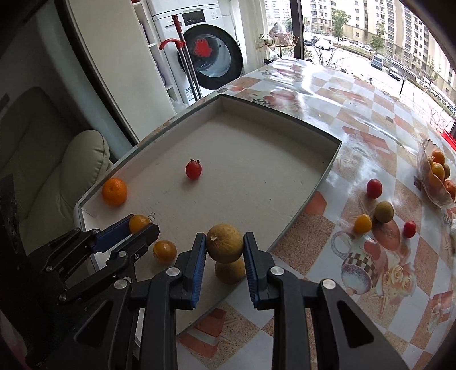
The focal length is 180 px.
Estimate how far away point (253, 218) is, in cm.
17.3
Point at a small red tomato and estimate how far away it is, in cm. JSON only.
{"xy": [193, 168], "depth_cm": 19.8}
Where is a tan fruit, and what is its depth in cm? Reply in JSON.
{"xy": [224, 239], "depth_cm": 10.5}
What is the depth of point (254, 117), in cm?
24.6
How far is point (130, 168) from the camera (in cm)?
22.0
